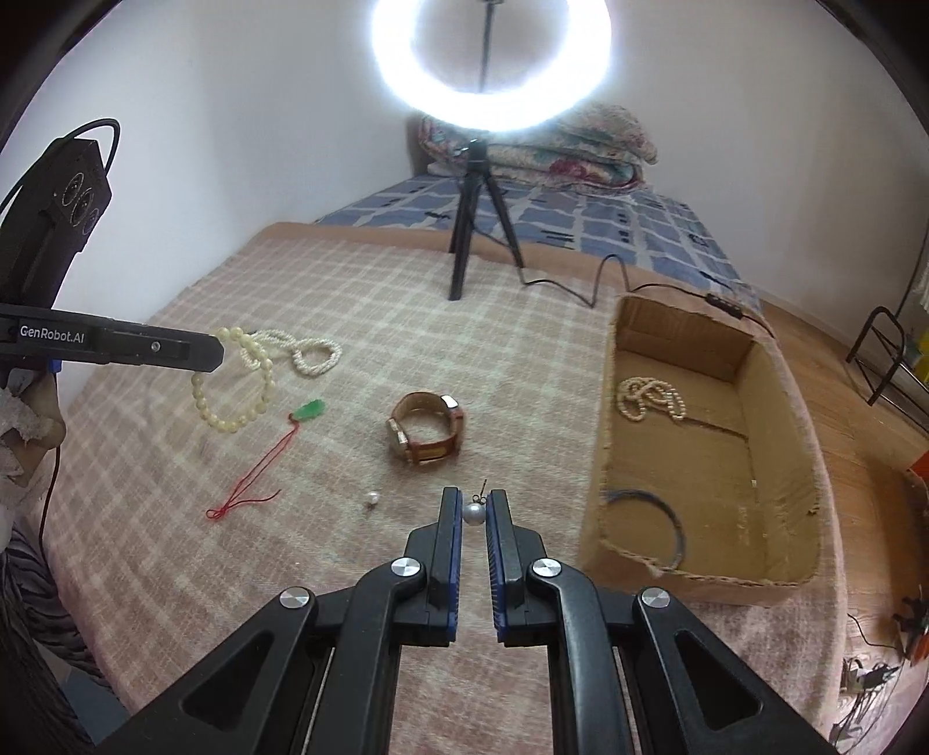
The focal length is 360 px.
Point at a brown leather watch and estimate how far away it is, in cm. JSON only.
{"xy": [407, 449], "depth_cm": 24.6}
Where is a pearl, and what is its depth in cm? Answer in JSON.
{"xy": [475, 512], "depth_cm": 11.4}
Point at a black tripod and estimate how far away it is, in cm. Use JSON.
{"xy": [479, 166], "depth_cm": 35.9}
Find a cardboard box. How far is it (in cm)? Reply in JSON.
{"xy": [733, 467], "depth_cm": 24.2}
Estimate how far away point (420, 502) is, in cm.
23.4
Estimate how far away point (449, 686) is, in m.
0.15
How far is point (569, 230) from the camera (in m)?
0.68
